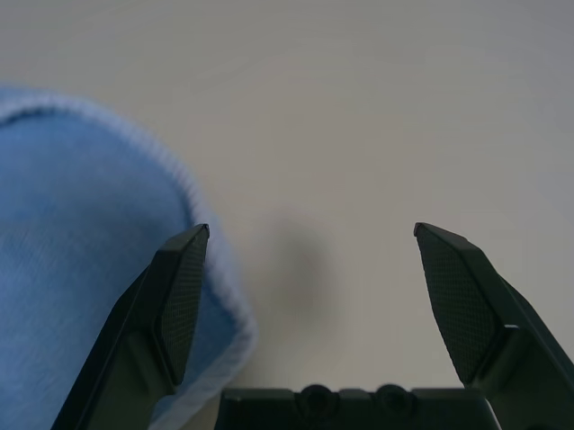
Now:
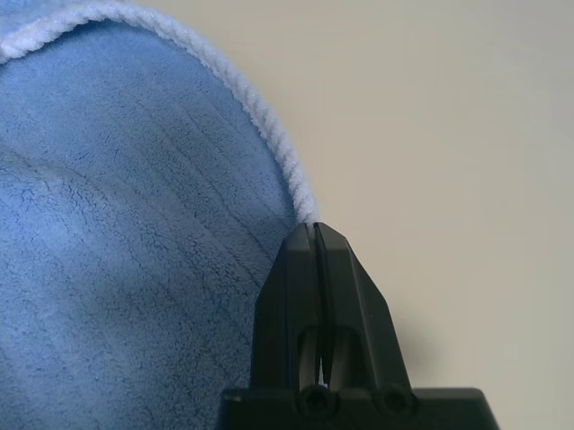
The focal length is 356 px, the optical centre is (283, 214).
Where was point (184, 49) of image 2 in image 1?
[108, 131]
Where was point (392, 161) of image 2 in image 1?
[282, 205]
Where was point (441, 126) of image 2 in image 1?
[317, 177]
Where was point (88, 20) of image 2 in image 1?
[24, 112]
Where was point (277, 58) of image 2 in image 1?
[186, 134]
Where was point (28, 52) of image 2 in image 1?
out of view
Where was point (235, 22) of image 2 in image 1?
[150, 110]
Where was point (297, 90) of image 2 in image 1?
[203, 158]
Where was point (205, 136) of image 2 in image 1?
[128, 197]
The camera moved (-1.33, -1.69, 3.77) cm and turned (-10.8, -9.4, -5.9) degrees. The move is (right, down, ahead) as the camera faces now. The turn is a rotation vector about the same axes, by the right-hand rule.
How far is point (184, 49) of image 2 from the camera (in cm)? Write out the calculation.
Same point in image 1: (108, 131)
Lens distortion: small
Without the rotation = (108, 131) rotated by (10.8, 9.4, 5.9) degrees = (179, 49)
Shift in x = 179 − 184 = -5 px, too small to triangulate
Estimated depth ≈ 15.0 cm
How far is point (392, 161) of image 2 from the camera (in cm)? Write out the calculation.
Same point in image 1: (282, 205)
Lens distortion: small
Without the rotation = (282, 205) rotated by (10.8, 9.4, 5.9) degrees = (346, 139)
Shift in x = 346 − 392 = -46 px
Pixels from centre = 346 − 283 = 63 px
Depth = (focal length × move right − pixels from centre × move ahead) ÷ shift = (356 × (-1.33) − 63 × 3.77) ÷ (-46) = (-473.48 − 237.51) ÷ (-46) = -710.99 ÷ (-46) = 15.5 cm
